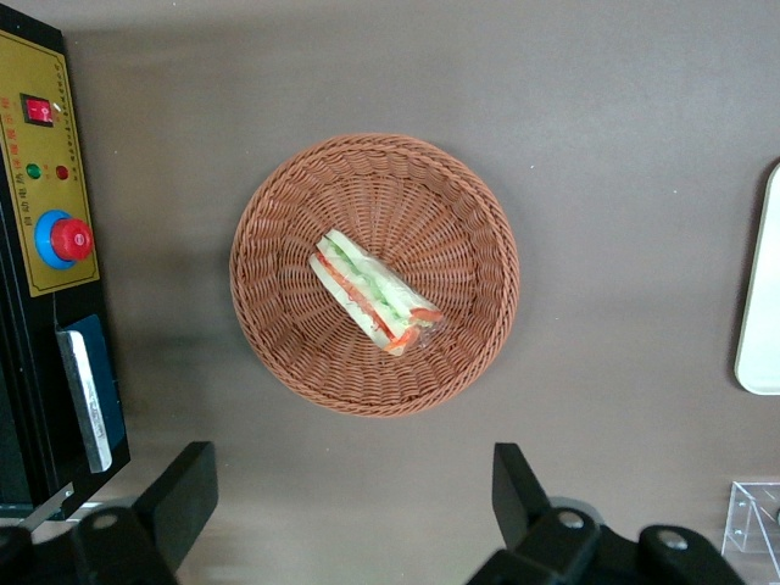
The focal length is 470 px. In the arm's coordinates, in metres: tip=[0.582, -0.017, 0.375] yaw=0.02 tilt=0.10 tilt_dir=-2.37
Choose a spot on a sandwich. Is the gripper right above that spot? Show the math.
Sandwich: pixel (391, 313)
Spot straight below the gripper: (400, 282)
Gap right in the image ≈ -0.006 m
Gap up in the image ≈ -0.022 m
Image right, in the arm's axes = (cos(yaw), sin(yaw)) = (cos(0.02), sin(0.02)) = (1.000, 0.020)
Image up, in the arm's axes = (-sin(yaw), cos(yaw)) = (-0.020, 1.000)
Move = gap right × image right + gap up × image up = -0.006 × (1.000, 0.020) + (-0.022) × (-0.020, 1.000) = (-0.006, -0.022) m
Goal = tip + move = (0.582, -0.017) + (-0.006, -0.022) = (0.576, -0.039) m
Distance to move = √((-0.006)² + (-0.022)²) = 0.023 m
Lined up (within 0.02 m)? 0.023 ≥ 0.02, so no
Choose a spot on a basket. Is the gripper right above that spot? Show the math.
Basket: pixel (396, 194)
Spot straight below the gripper: (400, 282)
Gap right in the image ≈ -0.006 m
Gap up in the image ≈ 0.081 m
Image right, in the arm's axes = (cos(yaw), sin(yaw)) = (cos(0.02), sin(0.02)) = (1.000, 0.020)
Image up, in the arm's axes = (-sin(yaw), cos(yaw)) = (-0.020, 1.000)
Move = gap right × image right + gap up × image up = -0.006 × (1.000, 0.020) + 0.081 × (-0.020, 1.000) = (-0.008, 0.081) m
Goal = tip + move = (0.582, -0.017) + (-0.008, 0.081) = (0.574, 0.064) m
Distance to move = √((-0.008)² + 0.081²) = 0.081 m
Lined up (within 0.02 m)? 0.081 ≥ 0.02, so no
